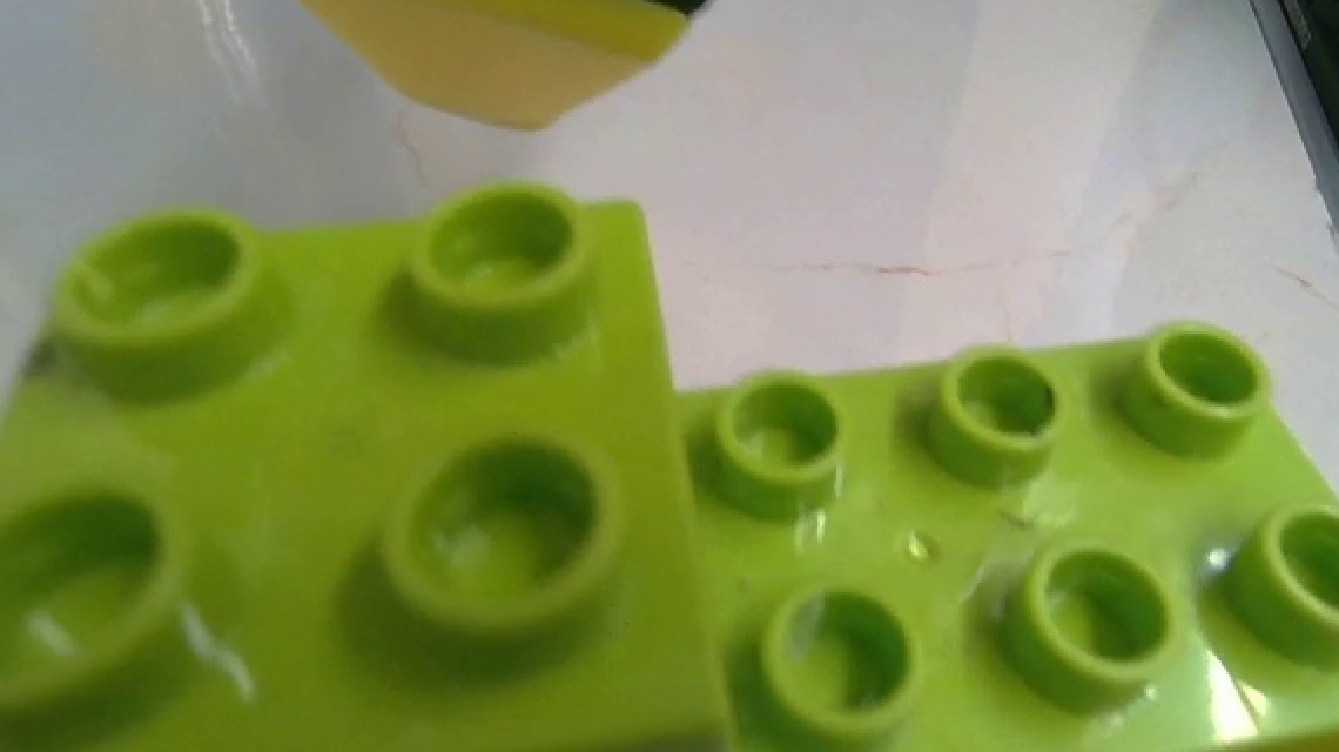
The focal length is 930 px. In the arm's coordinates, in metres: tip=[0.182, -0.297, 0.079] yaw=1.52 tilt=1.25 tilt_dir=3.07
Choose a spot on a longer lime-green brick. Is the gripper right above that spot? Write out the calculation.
Longer lime-green brick: pixel (1081, 562)
Spot straight below the gripper: (768, 645)
Gap right in the image ≈ 0.022 m
Gap up in the image ≈ -0.007 m (measured in the arm's xy plane; from this camera angle, the point appears above the landing spot)
Image right, in the arm's axes = (cos(yaw), sin(yaw)) = (cos(1.52), sin(1.52)) = (0.051, 0.999)
Image up, in the arm's axes = (-sin(yaw), cos(yaw)) = (-0.999, 0.051)
Move = gap right × image right + gap up × image up = 0.022 × (0.051, 0.999) + (-0.007) × (-0.999, 0.051) = (0.008, 0.022) m
Target = tip + move = (0.182, -0.297) + (0.008, 0.022) = (0.190, -0.275) m
Length of the move = √(0.008² + 0.022²) = 0.023 m
Lined up (within 0.02 m)? 0.023 ≥ 0.02, so no
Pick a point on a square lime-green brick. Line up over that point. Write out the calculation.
Square lime-green brick: pixel (355, 492)
Spot straight below the gripper: (768, 645)
Gap right in the image ≈ -0.026 m
Gap up in the image ≈ -0.011 m (measured in the arm's xy plane; from this camera angle, the point appears above the landing spot)
Image right, in the arm's axes = (cos(yaw), sin(yaw)) = (cos(1.52), sin(1.52)) = (0.051, 0.999)
Image up, in the arm's axes = (-sin(yaw), cos(yaw)) = (-0.999, 0.051)
Move = gap right × image right + gap up × image up = -0.026 × (0.051, 0.999) + (-0.011) × (-0.999, 0.051) = (0.010, -0.027) m
Target = tip + move = (0.182, -0.297) + (0.010, -0.027) = (0.192, -0.324) m
Length of the move = √(0.010² + (-0.027)²) = 0.029 m
Already lined up (within 0.02 m)? 0.029 ≥ 0.02, so no
